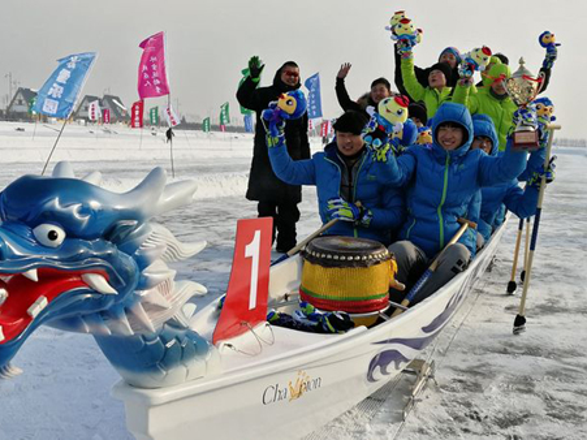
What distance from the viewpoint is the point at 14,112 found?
6856 cm

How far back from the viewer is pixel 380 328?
2.53 m

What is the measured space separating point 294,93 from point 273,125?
0.95ft

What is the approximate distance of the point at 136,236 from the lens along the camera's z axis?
1.56 metres

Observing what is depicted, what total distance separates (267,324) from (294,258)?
1204 millimetres

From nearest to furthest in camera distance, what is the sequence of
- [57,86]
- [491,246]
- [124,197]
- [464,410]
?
[124,197]
[464,410]
[491,246]
[57,86]

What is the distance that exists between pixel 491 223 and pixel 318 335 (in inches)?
132

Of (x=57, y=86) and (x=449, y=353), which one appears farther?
(x=57, y=86)

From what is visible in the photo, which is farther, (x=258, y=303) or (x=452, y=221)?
(x=452, y=221)

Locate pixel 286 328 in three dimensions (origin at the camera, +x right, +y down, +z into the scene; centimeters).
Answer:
(-3, 51, 253)

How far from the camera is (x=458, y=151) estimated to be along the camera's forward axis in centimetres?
375

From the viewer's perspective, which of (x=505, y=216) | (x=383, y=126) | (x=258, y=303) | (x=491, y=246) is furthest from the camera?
(x=505, y=216)

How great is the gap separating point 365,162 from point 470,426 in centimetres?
187

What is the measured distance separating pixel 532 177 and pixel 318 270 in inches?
84.3

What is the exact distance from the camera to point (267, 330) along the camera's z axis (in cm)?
234

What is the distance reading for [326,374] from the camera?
2267 mm

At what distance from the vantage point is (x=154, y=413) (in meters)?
1.67

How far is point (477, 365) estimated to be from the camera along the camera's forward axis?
3.41m

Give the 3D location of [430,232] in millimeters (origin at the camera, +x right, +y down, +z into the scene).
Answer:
(941, 86, 3796)

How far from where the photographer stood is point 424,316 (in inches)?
116

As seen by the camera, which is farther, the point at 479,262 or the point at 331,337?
the point at 479,262

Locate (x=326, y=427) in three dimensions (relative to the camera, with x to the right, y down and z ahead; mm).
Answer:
(149, 960, 2510)

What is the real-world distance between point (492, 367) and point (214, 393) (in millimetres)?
2173
